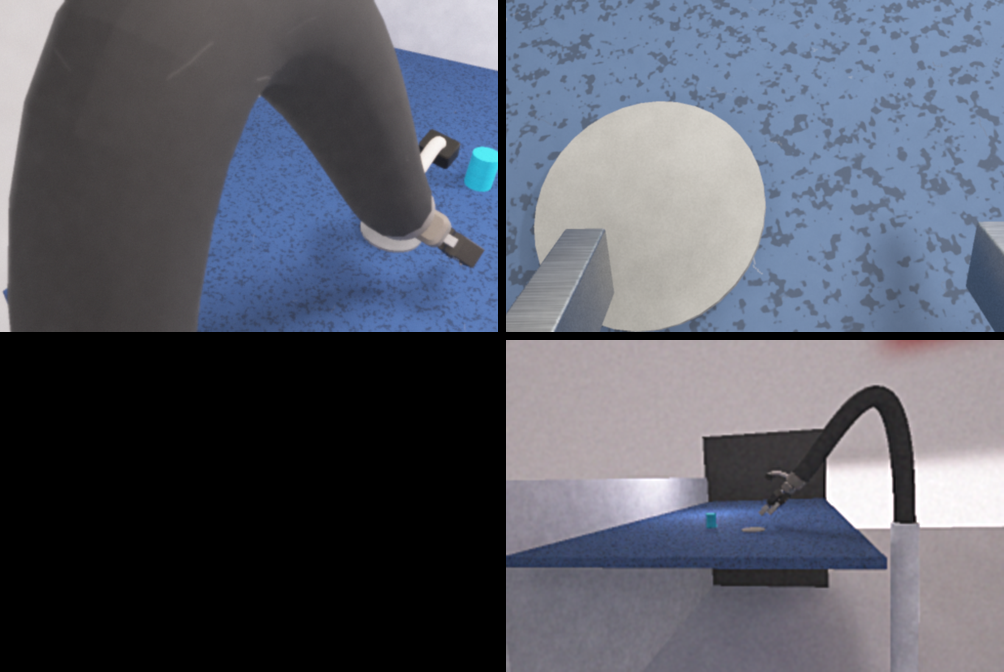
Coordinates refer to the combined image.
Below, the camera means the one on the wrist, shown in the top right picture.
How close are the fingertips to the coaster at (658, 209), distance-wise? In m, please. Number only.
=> 0.075
